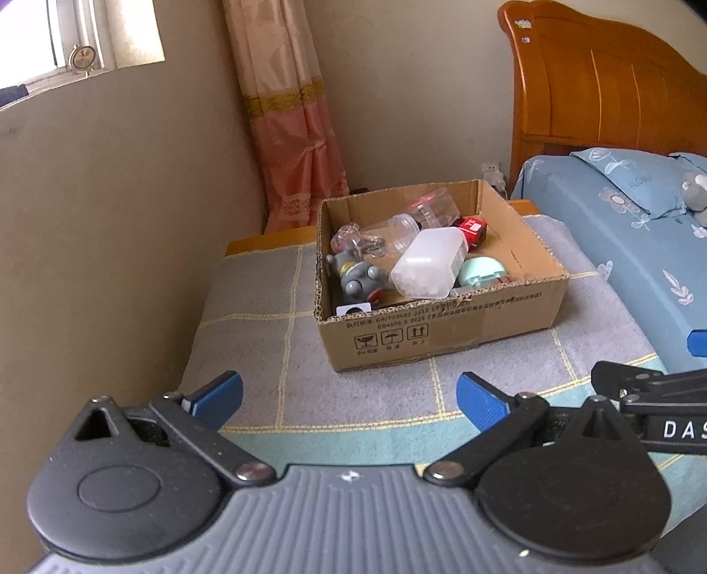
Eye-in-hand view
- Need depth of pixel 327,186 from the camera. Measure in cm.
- 94.5 cm
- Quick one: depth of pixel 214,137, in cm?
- 63.0 cm
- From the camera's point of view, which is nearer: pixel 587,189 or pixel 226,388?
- Pixel 226,388
